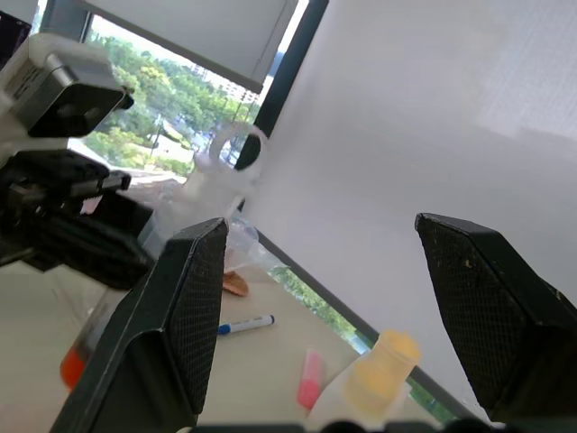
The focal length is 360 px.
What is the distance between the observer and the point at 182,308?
6.6 centimetres

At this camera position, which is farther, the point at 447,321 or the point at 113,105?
the point at 113,105

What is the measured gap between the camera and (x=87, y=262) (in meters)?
0.158

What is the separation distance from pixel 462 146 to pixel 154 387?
0.665m

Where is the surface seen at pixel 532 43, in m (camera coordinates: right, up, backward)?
(0.396, 0.277, -0.561)

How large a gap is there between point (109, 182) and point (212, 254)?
141 millimetres

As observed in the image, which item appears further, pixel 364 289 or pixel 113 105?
pixel 364 289

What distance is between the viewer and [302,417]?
0.395 m

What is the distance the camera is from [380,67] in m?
0.701

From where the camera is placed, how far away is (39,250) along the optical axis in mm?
161

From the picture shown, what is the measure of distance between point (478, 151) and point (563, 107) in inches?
5.00

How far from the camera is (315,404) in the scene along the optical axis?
389mm

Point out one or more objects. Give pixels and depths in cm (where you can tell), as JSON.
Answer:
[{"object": "little red liquid", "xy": [73, 365]}, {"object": "blue pen", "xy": [246, 323], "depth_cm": 50.8}]

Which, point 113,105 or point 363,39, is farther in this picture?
point 363,39

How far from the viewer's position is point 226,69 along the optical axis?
880 mm

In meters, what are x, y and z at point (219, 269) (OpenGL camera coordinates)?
(-0.017, -0.014, -0.093)

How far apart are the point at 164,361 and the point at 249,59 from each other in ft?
2.938

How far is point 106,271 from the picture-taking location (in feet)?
0.514
